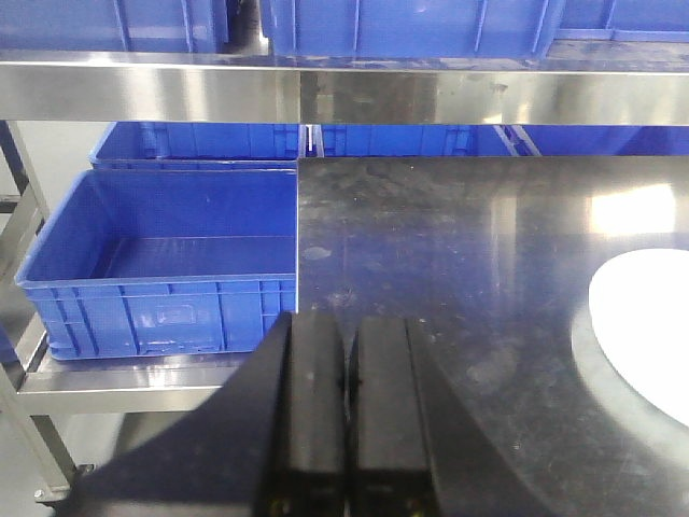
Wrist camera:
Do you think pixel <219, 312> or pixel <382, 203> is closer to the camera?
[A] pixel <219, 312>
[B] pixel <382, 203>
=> B
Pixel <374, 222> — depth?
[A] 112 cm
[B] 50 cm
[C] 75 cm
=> B
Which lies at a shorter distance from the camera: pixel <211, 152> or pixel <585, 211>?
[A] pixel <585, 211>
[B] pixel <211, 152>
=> A
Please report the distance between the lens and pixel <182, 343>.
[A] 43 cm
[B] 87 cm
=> B
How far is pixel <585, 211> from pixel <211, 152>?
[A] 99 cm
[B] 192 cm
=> A
